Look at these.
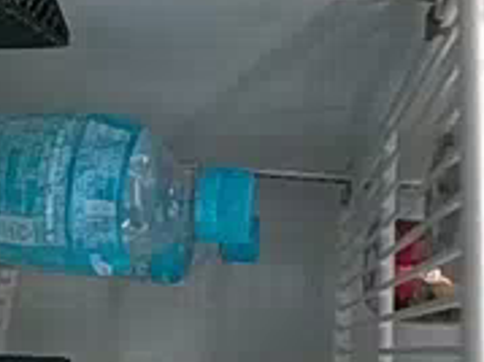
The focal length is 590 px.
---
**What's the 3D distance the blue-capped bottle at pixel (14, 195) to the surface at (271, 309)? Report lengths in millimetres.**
332 mm

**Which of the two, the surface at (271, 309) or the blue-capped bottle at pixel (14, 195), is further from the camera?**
the surface at (271, 309)

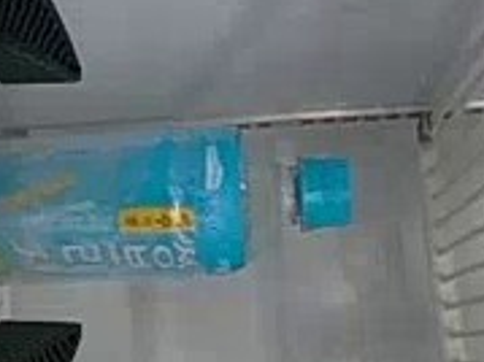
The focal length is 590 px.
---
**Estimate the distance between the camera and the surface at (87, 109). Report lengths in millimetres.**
356 mm

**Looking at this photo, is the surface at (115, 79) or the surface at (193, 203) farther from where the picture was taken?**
the surface at (115, 79)

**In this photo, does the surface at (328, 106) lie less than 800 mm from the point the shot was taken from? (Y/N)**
Y

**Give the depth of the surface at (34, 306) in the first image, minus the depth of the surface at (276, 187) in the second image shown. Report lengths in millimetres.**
111 mm

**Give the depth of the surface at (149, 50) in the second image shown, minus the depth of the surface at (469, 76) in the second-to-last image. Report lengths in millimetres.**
115 mm

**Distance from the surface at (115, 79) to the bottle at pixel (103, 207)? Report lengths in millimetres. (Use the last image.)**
118 mm

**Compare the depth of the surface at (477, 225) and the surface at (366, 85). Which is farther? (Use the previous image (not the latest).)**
the surface at (366, 85)

